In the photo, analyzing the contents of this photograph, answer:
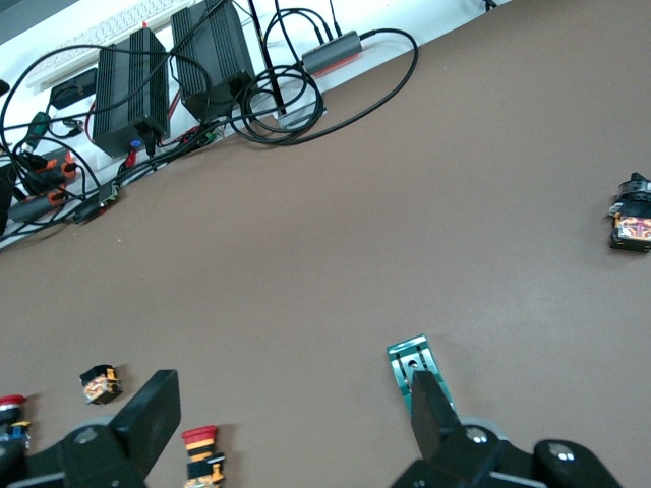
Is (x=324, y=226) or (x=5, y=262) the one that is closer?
(x=324, y=226)

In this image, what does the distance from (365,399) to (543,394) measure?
0.174 m

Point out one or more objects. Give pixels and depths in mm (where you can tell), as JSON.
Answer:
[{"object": "red-capped push-button", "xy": [201, 454], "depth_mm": 431}, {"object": "load switch", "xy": [412, 365]}]

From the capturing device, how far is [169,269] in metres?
0.575

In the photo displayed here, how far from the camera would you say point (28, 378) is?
0.582 meters

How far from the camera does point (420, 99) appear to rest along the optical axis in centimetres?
55.0

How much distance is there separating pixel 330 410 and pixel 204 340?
192mm

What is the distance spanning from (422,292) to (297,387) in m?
0.180

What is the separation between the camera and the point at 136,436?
117 millimetres

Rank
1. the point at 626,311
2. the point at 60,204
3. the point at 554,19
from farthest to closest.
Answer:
the point at 60,204, the point at 554,19, the point at 626,311

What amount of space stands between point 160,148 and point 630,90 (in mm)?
682

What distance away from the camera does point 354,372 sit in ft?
1.435

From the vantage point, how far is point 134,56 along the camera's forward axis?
0.722m

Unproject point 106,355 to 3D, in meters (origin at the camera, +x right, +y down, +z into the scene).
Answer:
(-0.314, 0.151, 0.554)

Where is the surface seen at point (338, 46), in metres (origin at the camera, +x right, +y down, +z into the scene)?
(0.015, -0.313, 0.606)

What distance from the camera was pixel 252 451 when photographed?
1.441 feet

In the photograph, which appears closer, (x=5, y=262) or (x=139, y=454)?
(x=139, y=454)

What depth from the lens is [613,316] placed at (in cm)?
37.9
